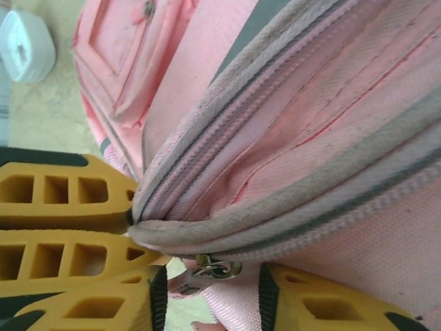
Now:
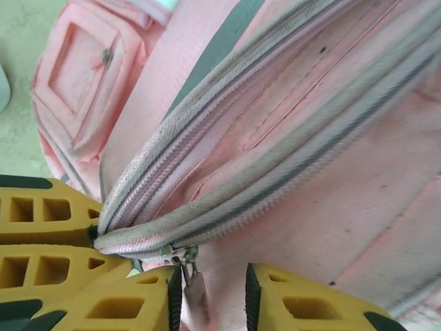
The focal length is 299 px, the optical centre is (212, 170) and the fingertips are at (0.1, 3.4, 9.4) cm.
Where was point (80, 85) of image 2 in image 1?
[121, 43]
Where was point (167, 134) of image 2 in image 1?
[208, 110]
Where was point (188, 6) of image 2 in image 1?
out of view
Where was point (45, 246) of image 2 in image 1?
[81, 232]
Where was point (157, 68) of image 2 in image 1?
[205, 22]
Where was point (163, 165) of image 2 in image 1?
[203, 149]
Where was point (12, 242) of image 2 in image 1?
[46, 226]
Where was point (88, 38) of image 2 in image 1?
out of view
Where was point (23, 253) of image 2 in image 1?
[57, 239]
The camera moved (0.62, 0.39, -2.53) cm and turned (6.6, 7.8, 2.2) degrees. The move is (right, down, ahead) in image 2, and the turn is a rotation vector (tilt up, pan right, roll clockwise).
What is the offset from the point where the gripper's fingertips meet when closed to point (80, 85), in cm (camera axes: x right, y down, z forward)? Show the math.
Match in image 1: (121, 43)
Lens distortion: small
Without the rotation = (121, 43) rotated by (-6.6, -7.8, -2.2) degrees = (75, 81)
Parallax in x = 75 - 80 = -5 px, too small to triangulate
Depth ≈ 25.6 cm
Right of the camera = (x - centre x) · depth / focal length = (80 - 212) · 25.6 / 299 = -11.3 cm
Down from the camera = (y - centre y) · depth / focal length = (85 - 170) · 25.6 / 299 = -7.3 cm
From the fingertips = (right, down, depth) - fingertips = (-11.3, -7.3, 25.6) - (0.1, 3.4, 9.4) = (-11.4, -10.7, 16.2) cm
Between the fingers? no
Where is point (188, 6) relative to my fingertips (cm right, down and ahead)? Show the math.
Match in image 1: out of view, so can't triangulate
Depth ≈ 19.6 cm
Right of the camera = (x - centre x) · depth / focal length = (188 - 212) · 19.6 / 299 = -1.6 cm
Down from the camera = (y - centre y) · depth / focal length = (6 - 170) · 19.6 / 299 = -10.8 cm
From the fingertips = (right, down, depth) - fingertips = (-1.6, -10.8, 19.6) - (0.1, 3.4, 9.4) = (-1.7, -14.2, 10.2) cm
Between the fingers? no
